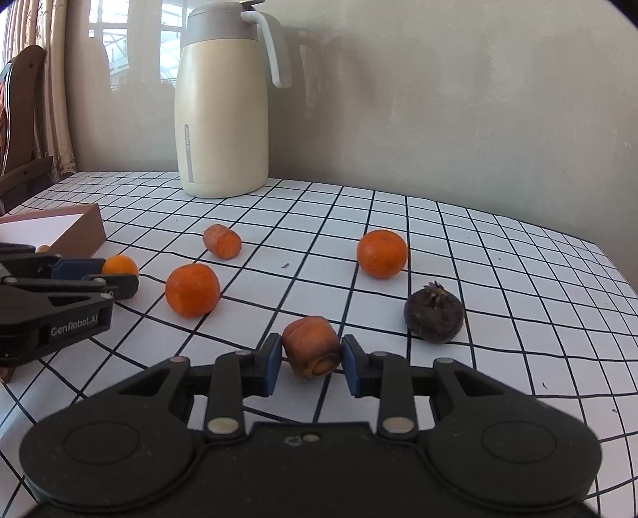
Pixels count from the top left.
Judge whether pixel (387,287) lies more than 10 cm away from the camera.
yes
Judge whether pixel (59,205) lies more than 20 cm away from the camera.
yes
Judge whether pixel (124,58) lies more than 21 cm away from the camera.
yes
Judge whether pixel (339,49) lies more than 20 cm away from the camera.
yes
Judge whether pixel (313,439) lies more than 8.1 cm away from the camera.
no
